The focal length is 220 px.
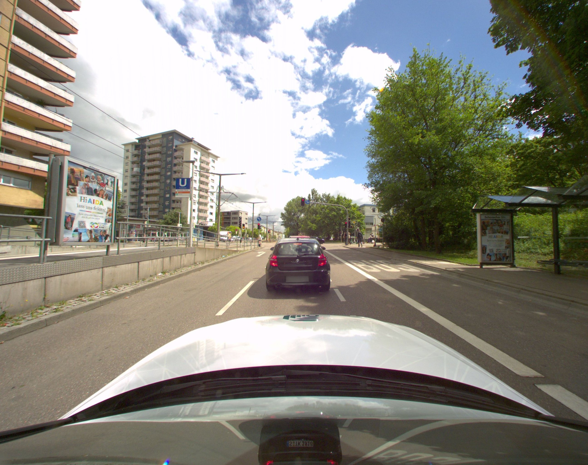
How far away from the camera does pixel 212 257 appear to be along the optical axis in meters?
12.4

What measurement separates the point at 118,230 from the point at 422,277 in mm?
9419

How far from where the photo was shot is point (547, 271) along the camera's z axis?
785 cm

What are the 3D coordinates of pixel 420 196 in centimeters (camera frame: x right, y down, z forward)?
(726, -203, 1304)

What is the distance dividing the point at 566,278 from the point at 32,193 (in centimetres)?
3817

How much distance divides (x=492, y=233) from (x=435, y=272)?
297 centimetres

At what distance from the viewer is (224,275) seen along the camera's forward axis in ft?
26.8

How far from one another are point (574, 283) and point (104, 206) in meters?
12.6

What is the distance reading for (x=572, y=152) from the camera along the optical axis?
8526 millimetres

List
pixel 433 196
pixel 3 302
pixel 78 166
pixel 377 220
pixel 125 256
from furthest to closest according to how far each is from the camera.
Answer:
pixel 377 220
pixel 433 196
pixel 125 256
pixel 78 166
pixel 3 302

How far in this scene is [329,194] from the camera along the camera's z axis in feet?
234

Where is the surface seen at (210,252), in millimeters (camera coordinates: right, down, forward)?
(-4820, 1144, 12138)

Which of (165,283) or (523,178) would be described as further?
(523,178)

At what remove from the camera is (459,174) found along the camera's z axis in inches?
634

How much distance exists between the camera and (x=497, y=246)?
9.00 metres

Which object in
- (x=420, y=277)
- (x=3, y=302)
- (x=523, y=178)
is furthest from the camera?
(x=523, y=178)

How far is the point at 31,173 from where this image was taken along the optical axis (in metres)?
21.4

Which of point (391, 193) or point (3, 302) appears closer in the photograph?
point (3, 302)

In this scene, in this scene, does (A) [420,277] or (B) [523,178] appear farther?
(B) [523,178]

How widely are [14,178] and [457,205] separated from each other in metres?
38.2

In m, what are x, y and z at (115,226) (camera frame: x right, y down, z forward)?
(-4.93, -0.11, 5.94)

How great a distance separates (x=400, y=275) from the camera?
7.83 m

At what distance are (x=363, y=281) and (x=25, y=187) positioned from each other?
1353 inches
